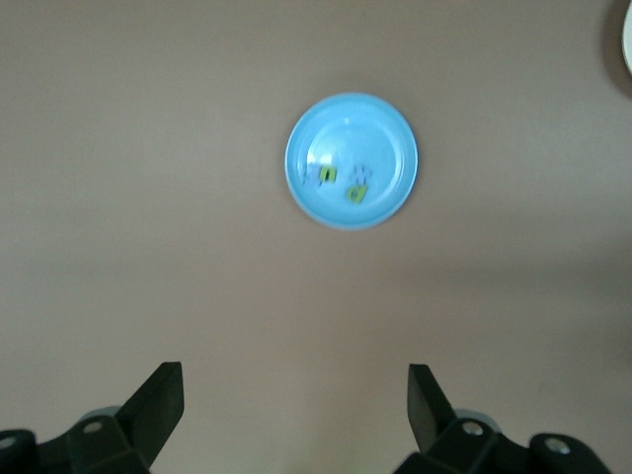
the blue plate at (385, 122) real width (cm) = 20.1
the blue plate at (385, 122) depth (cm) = 57.1
